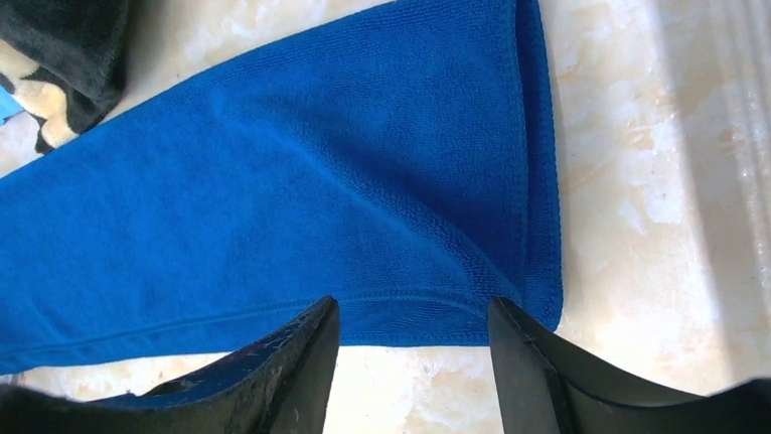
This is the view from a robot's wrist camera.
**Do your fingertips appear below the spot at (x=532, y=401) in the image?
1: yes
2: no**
2

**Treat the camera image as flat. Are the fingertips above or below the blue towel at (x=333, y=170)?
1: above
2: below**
2

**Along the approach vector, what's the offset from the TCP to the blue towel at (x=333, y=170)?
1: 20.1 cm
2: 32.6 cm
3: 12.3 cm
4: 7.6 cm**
4

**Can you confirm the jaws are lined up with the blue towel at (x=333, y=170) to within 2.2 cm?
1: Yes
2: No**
2

